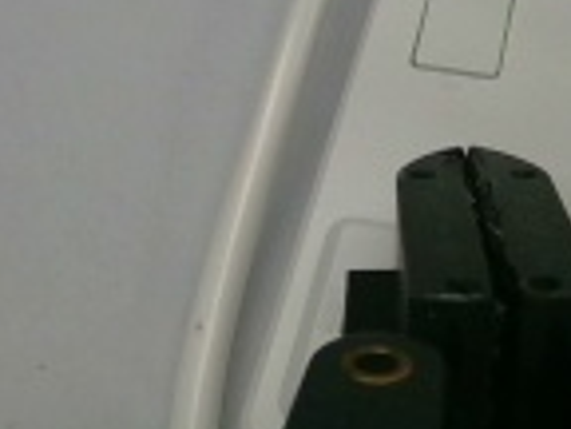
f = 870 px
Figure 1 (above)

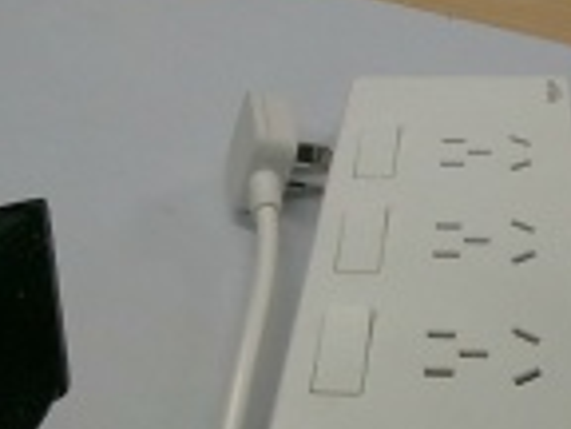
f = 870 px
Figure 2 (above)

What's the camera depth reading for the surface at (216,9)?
44.8 centimeters.
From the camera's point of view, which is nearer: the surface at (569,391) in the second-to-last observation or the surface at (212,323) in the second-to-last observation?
The surface at (569,391) in the second-to-last observation.
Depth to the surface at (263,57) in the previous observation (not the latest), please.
16.9 centimeters.
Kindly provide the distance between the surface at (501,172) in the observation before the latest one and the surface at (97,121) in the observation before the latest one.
9.4 centimeters.
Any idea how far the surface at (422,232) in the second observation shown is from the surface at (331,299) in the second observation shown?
3.8 centimeters.
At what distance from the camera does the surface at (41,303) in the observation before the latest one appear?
14.6 centimeters.
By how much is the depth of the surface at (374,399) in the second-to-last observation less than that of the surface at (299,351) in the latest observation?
17.3 centimeters.
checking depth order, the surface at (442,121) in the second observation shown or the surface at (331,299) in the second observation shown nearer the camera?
The surface at (331,299) in the second observation shown.
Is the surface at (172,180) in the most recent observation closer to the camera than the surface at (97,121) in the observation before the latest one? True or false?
False.
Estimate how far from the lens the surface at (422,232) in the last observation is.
26.7 centimeters.
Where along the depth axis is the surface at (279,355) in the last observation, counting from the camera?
27.1 centimeters.
